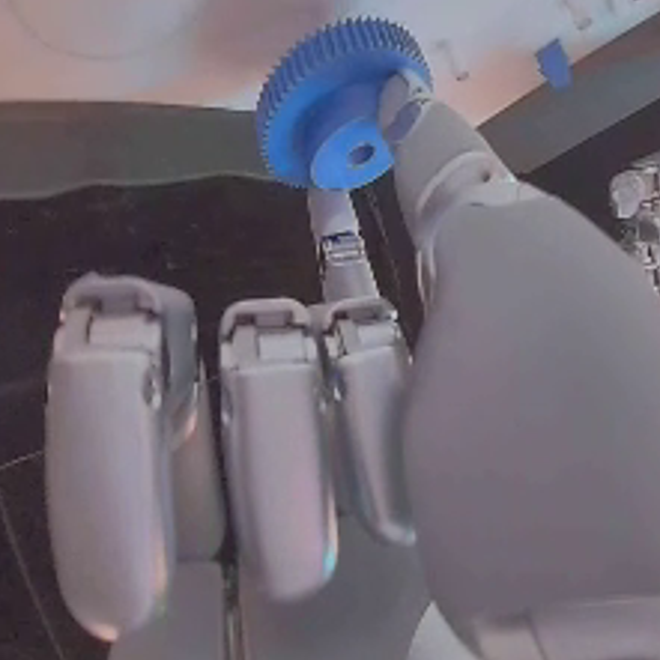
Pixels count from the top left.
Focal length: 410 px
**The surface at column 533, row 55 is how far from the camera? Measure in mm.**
225 mm

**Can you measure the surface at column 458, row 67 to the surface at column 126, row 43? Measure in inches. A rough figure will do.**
7 in

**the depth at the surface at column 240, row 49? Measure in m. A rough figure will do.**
0.15 m

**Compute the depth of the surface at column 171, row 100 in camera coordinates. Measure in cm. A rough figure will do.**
17 cm

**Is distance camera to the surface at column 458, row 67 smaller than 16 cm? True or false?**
False

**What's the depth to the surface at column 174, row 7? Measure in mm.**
116 mm

